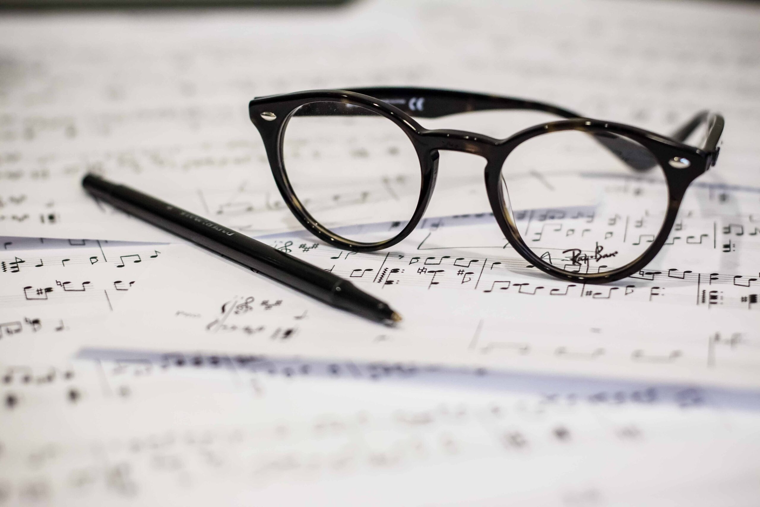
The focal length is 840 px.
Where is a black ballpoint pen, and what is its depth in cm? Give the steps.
Position in the image: (242, 249)
Endpoints: (82, 181), (399, 320)
Size in pixels = sqrt((399 - 82)^2 + (320 - 181)^2) = 346 px
Real size: about 9.1 cm
Distance from the camera = focal length * real size / size in pixels = 840 * 9.1 / 346 = 22.1 cm
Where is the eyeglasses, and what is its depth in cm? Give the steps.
Position in the image: (526, 175)
Endpoints: (264, 140), (682, 197)
Size in pixels = sqrt((682 - 264)^2 + (197 - 140)^2) = 422 px
Real size: about 12.5 cm
Distance from the camera = focal length * real size / size in pixels = 840 * 12.5 / 422 = 24.9 cm
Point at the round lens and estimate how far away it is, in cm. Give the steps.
Position in the image: (584, 198)
Endpoints: (501, 180), (663, 216)
Size in pixels = sqrt((663 - 501)^2 + (216 - 180)^2) = 166 px
Real size: about 5.0 cm
Distance from the camera = focal length * real size / size in pixels = 840 * 5.0 / 166 = 25.3 cm
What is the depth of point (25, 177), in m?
0.278
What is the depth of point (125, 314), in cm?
20.2
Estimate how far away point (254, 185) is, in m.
0.269
